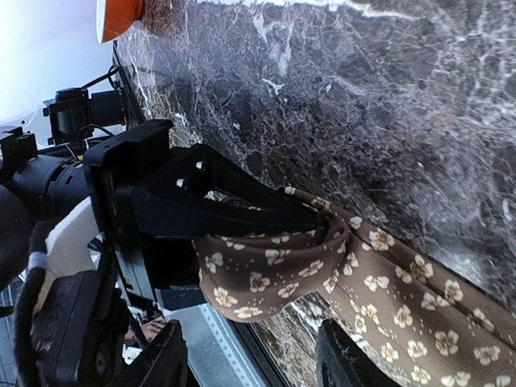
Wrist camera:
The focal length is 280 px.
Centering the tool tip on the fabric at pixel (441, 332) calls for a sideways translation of 0.073m right.
